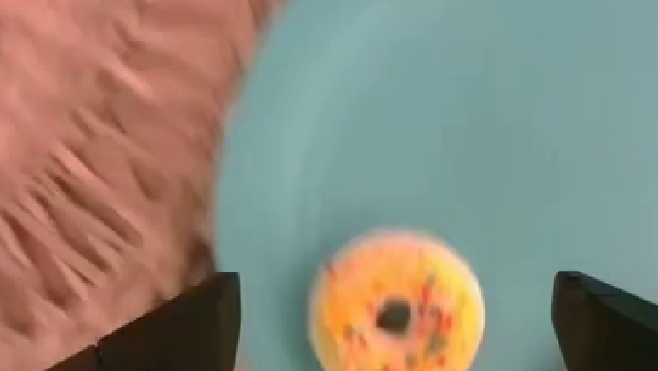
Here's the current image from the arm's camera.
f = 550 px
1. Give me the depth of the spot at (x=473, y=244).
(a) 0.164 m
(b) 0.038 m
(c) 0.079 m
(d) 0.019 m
(a)
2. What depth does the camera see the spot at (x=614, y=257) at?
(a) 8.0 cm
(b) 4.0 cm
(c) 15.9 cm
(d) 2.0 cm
(c)
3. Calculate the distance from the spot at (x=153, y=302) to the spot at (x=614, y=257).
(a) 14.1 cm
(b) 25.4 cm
(a)
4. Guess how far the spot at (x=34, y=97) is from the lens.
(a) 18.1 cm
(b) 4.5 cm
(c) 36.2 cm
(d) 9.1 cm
(a)
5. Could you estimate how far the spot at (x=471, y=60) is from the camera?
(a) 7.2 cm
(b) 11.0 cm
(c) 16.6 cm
(c)
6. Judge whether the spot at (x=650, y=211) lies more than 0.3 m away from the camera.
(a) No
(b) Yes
(a)
